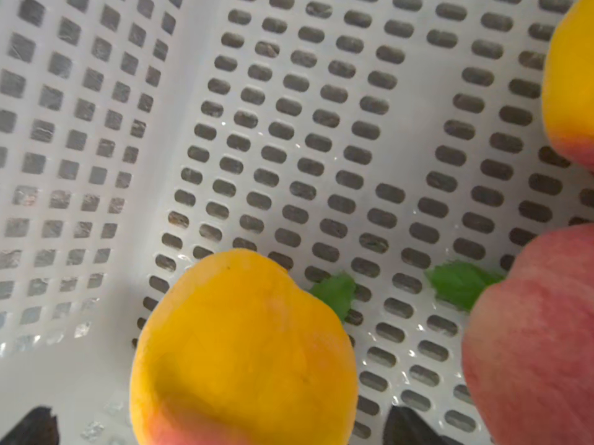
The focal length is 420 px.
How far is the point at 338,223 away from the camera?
17.3cm

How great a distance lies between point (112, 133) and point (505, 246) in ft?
0.497

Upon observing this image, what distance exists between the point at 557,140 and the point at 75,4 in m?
0.153

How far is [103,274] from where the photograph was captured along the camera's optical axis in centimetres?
17.1

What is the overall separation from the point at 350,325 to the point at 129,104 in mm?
121

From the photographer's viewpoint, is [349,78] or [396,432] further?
[349,78]

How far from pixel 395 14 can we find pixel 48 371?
7.50 inches

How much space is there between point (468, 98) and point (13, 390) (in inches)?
7.81

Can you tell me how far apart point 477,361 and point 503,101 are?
0.087 metres

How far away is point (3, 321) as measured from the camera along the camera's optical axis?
130 mm

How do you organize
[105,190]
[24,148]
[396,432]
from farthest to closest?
[105,190] → [24,148] → [396,432]

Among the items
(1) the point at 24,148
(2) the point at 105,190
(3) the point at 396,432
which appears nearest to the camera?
(3) the point at 396,432

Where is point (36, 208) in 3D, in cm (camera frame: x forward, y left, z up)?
(13.1, 9.2, 0.5)

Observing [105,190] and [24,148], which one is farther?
[105,190]

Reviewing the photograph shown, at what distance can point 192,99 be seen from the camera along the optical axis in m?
0.176

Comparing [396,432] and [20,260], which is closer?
[396,432]

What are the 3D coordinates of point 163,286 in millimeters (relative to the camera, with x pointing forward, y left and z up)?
(184, 62, -27)

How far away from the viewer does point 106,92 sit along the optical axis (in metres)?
0.144

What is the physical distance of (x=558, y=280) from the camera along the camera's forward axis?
0.406 ft

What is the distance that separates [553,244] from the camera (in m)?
0.134

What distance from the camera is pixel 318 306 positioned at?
0.141 m

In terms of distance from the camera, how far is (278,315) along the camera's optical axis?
0.122m

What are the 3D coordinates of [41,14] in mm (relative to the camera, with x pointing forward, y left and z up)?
(112, 78, 59)
